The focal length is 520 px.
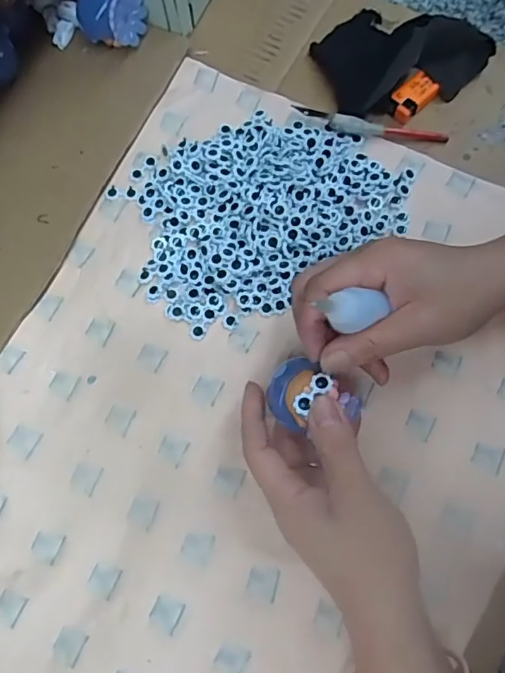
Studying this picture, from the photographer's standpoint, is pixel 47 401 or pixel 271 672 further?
pixel 47 401

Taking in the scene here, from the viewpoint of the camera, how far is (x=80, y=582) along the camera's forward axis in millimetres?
319

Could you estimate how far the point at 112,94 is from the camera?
41.3 cm

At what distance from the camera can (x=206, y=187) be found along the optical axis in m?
0.385

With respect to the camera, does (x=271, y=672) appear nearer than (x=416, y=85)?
Yes

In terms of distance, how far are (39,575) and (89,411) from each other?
0.104 meters

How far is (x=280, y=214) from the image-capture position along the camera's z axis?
373mm

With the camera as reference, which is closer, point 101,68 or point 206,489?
point 206,489

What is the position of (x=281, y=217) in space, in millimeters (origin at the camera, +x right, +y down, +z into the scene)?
(20, -84, 373)

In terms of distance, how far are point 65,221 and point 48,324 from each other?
7.6 cm

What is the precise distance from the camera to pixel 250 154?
1.285 ft

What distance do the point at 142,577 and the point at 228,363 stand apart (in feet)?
0.475

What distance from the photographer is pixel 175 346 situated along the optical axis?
1.190 ft

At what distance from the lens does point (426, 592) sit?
0.311m

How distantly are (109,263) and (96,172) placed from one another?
0.070 metres

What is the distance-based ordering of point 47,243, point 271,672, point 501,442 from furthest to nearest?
1. point 47,243
2. point 501,442
3. point 271,672

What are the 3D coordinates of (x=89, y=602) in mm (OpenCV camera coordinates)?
(-100, 163, 316)

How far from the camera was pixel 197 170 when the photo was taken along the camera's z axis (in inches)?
15.62

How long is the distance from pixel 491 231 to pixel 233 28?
0.881 feet

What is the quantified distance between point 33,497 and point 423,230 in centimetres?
32.5

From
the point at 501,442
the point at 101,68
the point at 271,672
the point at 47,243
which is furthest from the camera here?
the point at 101,68

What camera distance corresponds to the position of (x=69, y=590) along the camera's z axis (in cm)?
31.8

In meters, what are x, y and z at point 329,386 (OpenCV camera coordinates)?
(0.041, 0.027, 0.283)
